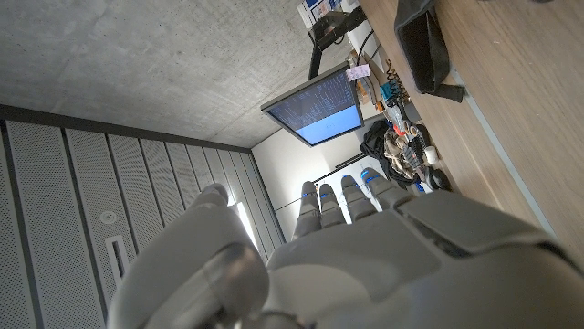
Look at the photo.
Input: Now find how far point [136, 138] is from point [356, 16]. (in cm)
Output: About 163.4 centimetres
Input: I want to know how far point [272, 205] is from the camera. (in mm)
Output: About 2740 millimetres
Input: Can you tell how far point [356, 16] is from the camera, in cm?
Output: About 68.0 centimetres
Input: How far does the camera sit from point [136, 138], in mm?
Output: About 1513 millimetres
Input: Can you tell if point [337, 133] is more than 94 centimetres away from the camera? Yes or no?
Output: Yes
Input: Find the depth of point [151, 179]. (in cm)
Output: About 148.6 centimetres
